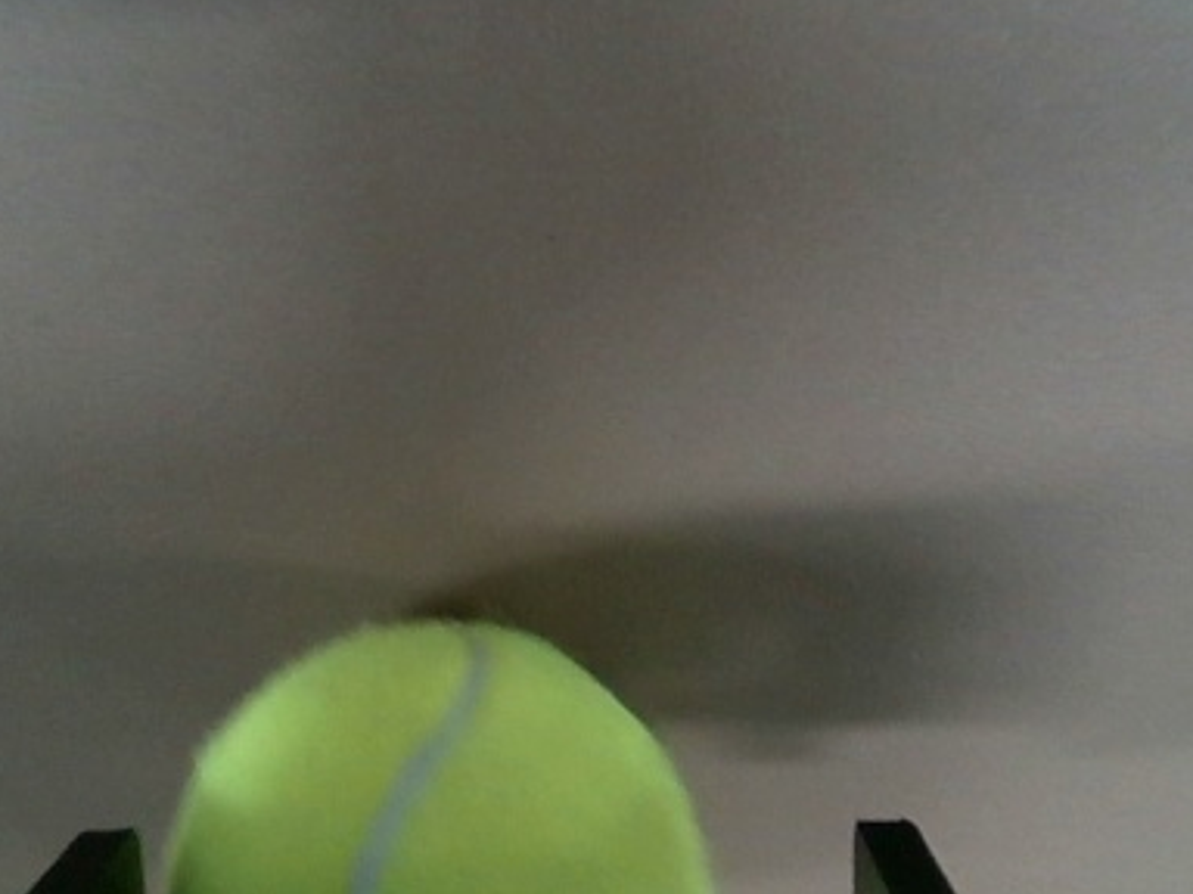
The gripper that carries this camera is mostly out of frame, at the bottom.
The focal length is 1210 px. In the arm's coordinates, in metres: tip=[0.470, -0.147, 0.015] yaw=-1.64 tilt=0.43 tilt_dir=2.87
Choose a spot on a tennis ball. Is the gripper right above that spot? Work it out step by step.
Tennis ball: pixel (439, 889)
Spot straight below the gripper: (522, 740)
Offset right in the picture ≈ -0.002 m
Offset up in the picture ≈ 0.025 m (measured parallel to the ground, though from here the point appears below the landing spot)
Picture right, in the arm's axes = (cos(yaw), sin(yaw)) = (cos(-1.64), sin(-1.64)) = (-0.069, -0.998)
Picture up, in the arm's axes = (-sin(yaw), cos(yaw)) = (0.998, -0.069)
Move = offset right · picture right + offset up · picture up = -0.002 · (-0.069, -0.998) + 0.025 · (0.998, -0.069) = (0.025, 0.000) m
Goal = tip + move = (0.470, -0.147) + (0.025, 0.000) = (0.495, -0.147) m
Length of the move = √(0.025² + 0.000²) = 0.025 m
Lined up (within 0.02 m)? 0.025 ≥ 0.02, so no
